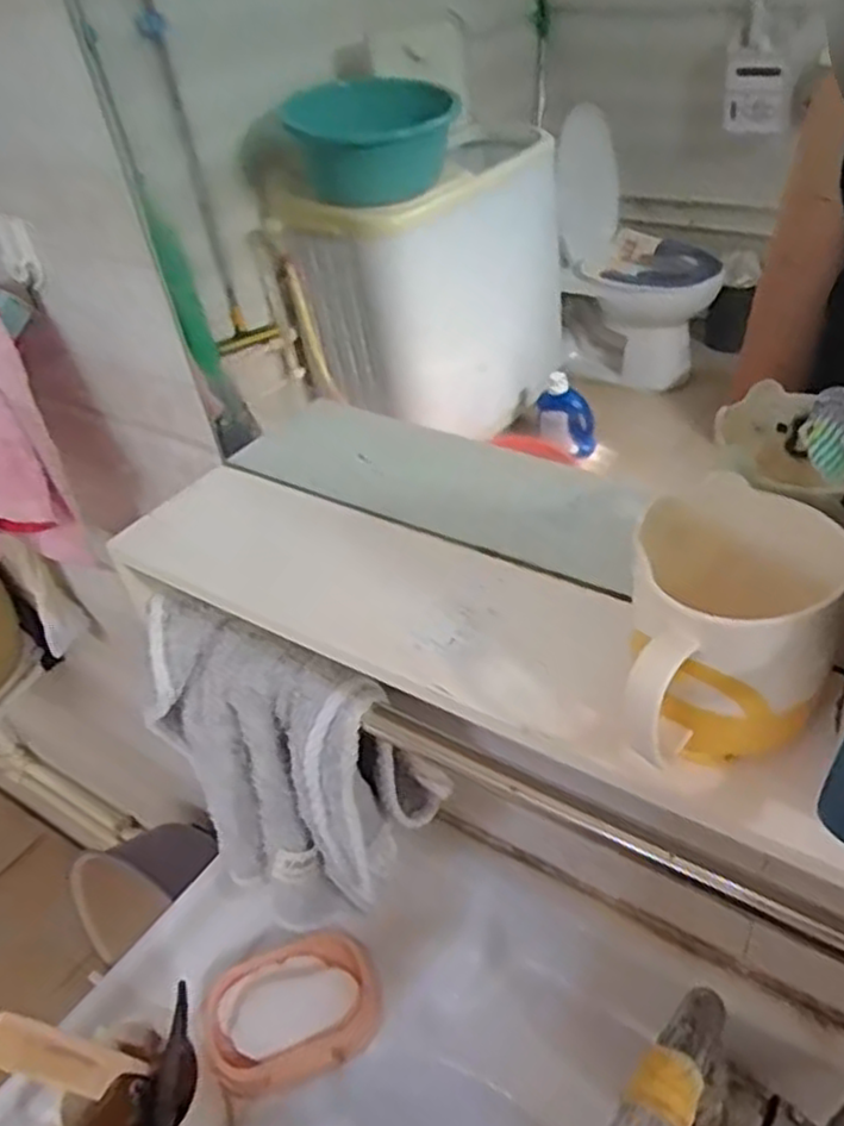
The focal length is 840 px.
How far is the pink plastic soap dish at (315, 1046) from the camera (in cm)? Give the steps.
Edges: (205, 1049), (378, 977)
Actual size ~ 14.3 cm
Apparent size = sqrt((378 - 205)**2 + (1049 - 977)**2) = 187 px
Depth = focal length * actual size / apparent size = 840 * 14.3 / 187 = 64.2 cm
